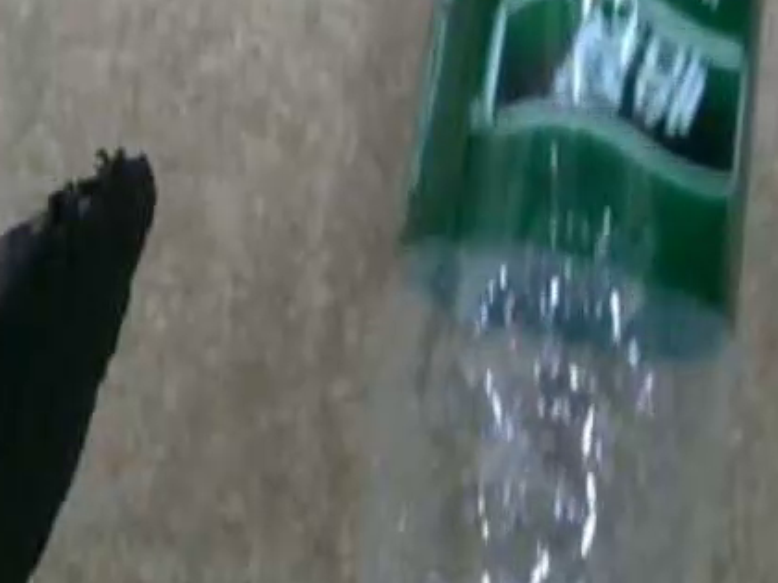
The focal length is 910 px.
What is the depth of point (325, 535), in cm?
17.6
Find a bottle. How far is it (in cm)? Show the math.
Location: (556, 335)
Opposite edges: (406, 206), (738, 257)
Span in the image = sqrt((738 - 406)**2 + (257 - 206)**2) = 336 px
Actual span ~ 5.4 cm
Distance = focal length * actual span / span in the image = 910 * 5.4 / 336 = 14.6 cm
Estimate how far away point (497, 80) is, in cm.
14.5
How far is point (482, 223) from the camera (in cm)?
14.2
